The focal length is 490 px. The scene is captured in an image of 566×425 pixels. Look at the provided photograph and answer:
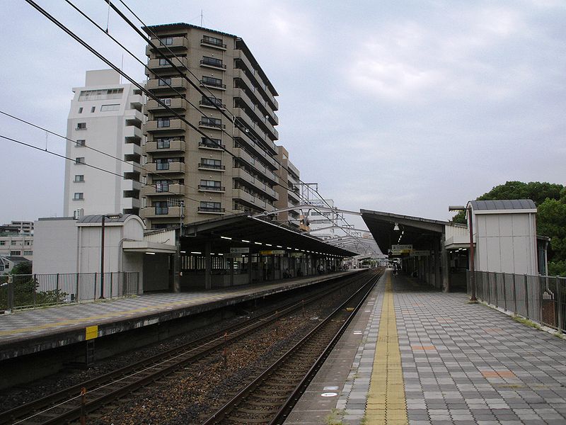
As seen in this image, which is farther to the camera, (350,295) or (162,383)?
(350,295)

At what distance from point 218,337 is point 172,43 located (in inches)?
1790

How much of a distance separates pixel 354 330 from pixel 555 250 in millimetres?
25713

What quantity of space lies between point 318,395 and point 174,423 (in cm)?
210

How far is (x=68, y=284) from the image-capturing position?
19.5m

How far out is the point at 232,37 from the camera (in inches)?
2207

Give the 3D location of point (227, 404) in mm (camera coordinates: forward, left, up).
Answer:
(7195, 810, -2791)

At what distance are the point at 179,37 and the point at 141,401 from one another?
5101 cm

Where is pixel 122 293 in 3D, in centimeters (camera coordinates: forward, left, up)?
(2262, 738, -371)

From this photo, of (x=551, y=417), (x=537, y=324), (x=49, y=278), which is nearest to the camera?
(x=551, y=417)

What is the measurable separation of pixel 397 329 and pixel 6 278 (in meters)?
12.7

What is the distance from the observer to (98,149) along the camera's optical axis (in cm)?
5681

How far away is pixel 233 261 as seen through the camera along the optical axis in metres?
37.8

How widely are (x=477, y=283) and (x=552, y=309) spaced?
10154 millimetres

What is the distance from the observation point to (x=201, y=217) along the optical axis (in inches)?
2024

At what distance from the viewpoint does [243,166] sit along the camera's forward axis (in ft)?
190

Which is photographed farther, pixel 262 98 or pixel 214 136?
pixel 262 98

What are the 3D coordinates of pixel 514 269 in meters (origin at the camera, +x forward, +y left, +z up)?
(22.55, -10.59, -2.60)

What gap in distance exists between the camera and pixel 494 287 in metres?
17.6

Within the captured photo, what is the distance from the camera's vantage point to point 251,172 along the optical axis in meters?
60.6

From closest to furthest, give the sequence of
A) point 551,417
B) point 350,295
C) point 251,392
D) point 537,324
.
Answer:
1. point 551,417
2. point 251,392
3. point 537,324
4. point 350,295

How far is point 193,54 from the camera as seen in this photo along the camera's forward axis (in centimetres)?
5369

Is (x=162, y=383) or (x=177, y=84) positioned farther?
(x=177, y=84)
